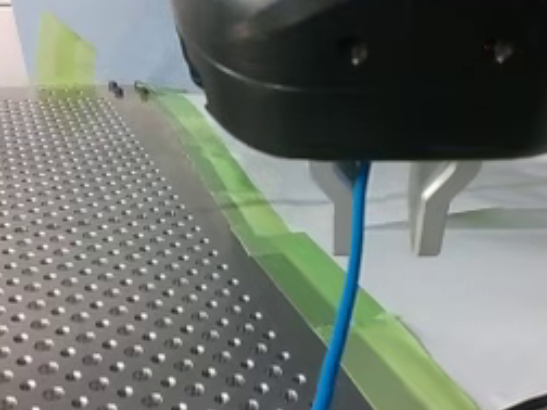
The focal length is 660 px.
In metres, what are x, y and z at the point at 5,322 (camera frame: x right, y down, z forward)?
(-0.141, 0.062, 0.362)

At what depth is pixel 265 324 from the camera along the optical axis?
37.1 centimetres

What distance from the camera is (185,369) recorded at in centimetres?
33.4

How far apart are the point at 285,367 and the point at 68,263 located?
0.167 m

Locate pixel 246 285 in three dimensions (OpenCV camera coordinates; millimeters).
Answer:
(-17, 50, 409)

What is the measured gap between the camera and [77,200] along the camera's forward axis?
515 mm

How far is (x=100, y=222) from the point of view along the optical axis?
481 mm

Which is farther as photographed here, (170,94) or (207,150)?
(170,94)

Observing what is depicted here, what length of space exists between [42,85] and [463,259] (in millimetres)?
569

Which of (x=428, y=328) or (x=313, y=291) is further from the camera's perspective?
(x=313, y=291)

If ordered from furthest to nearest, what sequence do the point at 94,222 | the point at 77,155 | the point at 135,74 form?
1. the point at 135,74
2. the point at 77,155
3. the point at 94,222

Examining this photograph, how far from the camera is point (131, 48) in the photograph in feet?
3.525

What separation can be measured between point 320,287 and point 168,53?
751 millimetres

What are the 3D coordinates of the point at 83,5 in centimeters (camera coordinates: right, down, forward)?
(-30.7, -32.5, 111.9)

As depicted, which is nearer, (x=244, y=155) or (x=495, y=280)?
(x=495, y=280)

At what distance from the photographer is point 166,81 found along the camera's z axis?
104.0 centimetres

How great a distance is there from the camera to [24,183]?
0.538 m

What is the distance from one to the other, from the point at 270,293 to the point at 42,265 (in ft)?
0.462

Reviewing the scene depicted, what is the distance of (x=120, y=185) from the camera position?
0.547m

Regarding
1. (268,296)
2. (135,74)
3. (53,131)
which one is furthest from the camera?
(135,74)

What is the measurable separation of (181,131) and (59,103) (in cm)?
15.5

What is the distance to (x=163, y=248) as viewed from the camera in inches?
17.65

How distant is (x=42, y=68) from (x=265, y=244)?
0.486 metres
